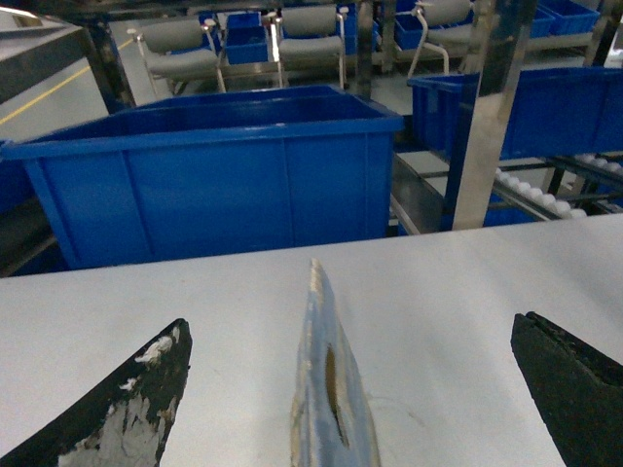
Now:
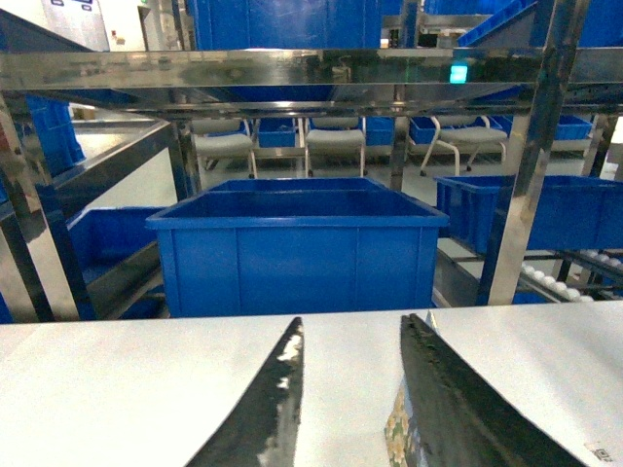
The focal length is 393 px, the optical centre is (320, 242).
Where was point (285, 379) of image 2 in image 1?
on the gripper
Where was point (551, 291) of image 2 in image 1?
[537, 205]
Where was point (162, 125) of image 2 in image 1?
[69, 30]
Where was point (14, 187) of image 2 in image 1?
out of view
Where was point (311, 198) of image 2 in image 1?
[253, 111]
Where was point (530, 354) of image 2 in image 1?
[498, 291]
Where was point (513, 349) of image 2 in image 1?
[478, 286]
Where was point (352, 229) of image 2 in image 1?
[276, 141]
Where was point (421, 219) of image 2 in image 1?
[366, 122]
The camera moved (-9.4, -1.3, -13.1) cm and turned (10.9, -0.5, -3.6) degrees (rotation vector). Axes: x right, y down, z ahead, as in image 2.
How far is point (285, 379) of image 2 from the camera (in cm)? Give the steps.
Same point in image 1: it moves with the camera, so can't triangulate
Depth ≈ 7.5 cm
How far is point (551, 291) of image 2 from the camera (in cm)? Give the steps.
Same point in image 1: (537, 205)
Lens distortion: small
Without the rotation = (537, 205) rotated by (-10.9, 0.5, 3.6) degrees = (542, 294)
Parallax in x = 542 - 551 = -9 px, too small to triangulate
Depth ≈ 79.5 cm
